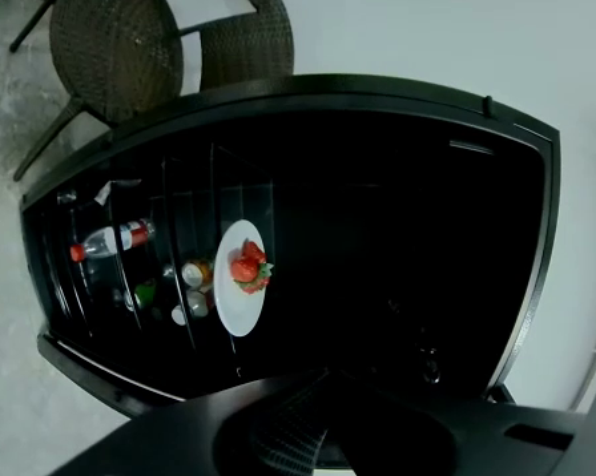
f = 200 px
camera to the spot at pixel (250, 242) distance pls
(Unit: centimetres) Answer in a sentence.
The camera is separated from the spot at pixel (250, 242) by 27.8 centimetres.
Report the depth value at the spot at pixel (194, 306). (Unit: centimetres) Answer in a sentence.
From where the picture was taken, the spot at pixel (194, 306) is about 40.3 centimetres away.
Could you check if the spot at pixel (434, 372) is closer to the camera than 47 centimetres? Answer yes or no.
yes
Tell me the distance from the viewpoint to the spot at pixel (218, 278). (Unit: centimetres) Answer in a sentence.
The spot at pixel (218, 278) appears at a camera distance of 20.2 centimetres.
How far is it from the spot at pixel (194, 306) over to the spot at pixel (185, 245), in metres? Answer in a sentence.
The spot at pixel (194, 306) and the spot at pixel (185, 245) are 0.173 metres apart.
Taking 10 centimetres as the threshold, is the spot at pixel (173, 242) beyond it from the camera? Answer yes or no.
yes
